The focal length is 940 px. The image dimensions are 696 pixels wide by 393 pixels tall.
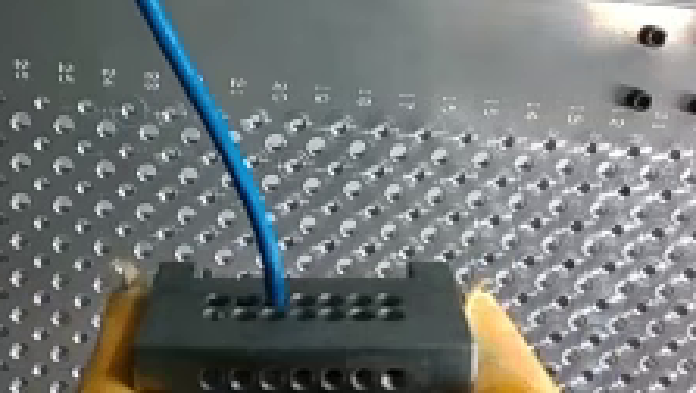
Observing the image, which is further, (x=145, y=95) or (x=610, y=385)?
(x=610, y=385)

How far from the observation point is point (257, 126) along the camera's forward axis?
1.455 feet

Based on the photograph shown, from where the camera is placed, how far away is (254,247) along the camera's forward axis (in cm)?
46.0

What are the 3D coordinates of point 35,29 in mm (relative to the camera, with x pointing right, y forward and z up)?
(-142, 421, 76)

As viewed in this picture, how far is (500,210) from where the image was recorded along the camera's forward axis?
0.463m

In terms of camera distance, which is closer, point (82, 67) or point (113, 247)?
point (82, 67)

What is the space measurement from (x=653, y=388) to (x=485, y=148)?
0.161 m

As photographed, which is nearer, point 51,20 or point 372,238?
point 51,20

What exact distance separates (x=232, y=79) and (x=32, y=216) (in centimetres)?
11.9

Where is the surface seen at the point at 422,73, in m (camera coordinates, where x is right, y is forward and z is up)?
(0.035, 0.439, 0.057)

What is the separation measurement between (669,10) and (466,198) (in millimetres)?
124

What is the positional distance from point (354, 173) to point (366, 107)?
0.033m

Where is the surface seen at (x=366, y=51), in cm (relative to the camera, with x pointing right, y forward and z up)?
(0.9, 43.4, 6.7)

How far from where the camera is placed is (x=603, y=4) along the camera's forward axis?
0.435 metres

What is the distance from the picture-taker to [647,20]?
439mm

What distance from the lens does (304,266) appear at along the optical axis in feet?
1.534

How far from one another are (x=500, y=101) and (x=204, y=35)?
142 millimetres

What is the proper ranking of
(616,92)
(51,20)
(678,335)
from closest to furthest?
(51,20) → (616,92) → (678,335)

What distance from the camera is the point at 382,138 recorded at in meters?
0.448

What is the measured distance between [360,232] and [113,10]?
15.7 centimetres

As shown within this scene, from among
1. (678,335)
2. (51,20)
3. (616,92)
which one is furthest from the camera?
(678,335)

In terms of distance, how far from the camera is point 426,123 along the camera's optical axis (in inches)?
17.59

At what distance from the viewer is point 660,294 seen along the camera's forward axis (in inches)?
19.06
